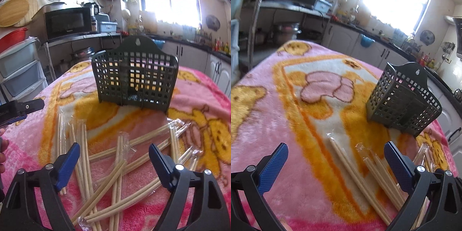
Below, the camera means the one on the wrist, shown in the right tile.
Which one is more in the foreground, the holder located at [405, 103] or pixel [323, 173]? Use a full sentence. Of the holder located at [405, 103] and pixel [323, 173], the one in front from the camera's view is pixel [323, 173].
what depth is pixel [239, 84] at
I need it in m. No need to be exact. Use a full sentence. From the lens, pixel [239, 84] is about 0.17 meters away.
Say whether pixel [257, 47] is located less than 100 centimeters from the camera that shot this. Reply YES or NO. YES.
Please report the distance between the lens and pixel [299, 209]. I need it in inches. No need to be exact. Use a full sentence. Along the camera's viewing axis, pixel [299, 209] is 4 inches out.
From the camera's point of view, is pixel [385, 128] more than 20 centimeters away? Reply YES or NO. YES.
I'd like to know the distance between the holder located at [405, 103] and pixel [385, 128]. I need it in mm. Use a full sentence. The Euclidean distance from the holder located at [405, 103] to pixel [385, 128] measures 76 millimeters.
